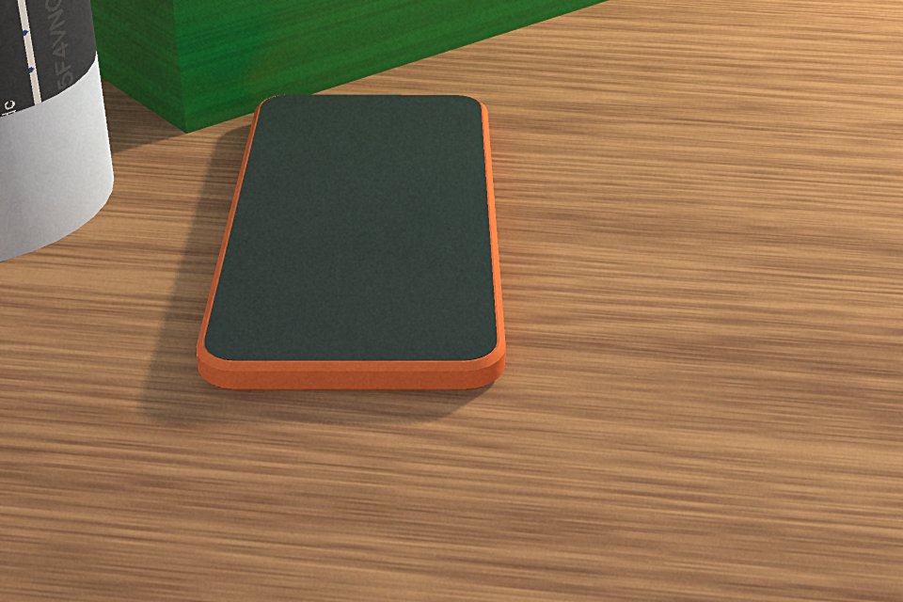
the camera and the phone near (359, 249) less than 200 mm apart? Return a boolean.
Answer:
false
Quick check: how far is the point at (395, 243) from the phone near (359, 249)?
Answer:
approx. 10 mm
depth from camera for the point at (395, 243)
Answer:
approx. 366 mm
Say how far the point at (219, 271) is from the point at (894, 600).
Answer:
approx. 178 mm
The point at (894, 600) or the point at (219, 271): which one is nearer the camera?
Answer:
the point at (894, 600)
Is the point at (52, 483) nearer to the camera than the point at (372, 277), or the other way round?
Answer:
the point at (52, 483)
